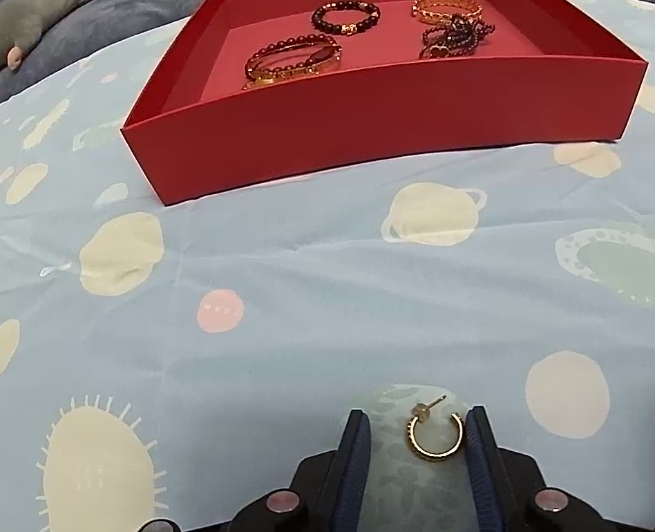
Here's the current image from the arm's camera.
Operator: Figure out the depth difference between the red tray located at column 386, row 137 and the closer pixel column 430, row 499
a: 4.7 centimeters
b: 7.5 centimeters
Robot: b
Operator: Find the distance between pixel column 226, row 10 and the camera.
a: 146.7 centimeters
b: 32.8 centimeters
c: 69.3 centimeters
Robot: b
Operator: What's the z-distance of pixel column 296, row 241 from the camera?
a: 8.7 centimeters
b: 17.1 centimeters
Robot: b
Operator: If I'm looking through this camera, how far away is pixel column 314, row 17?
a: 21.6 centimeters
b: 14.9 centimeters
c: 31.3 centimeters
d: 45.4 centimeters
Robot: c
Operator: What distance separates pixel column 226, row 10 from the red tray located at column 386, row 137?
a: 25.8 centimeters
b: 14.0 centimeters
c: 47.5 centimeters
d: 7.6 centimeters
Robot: a
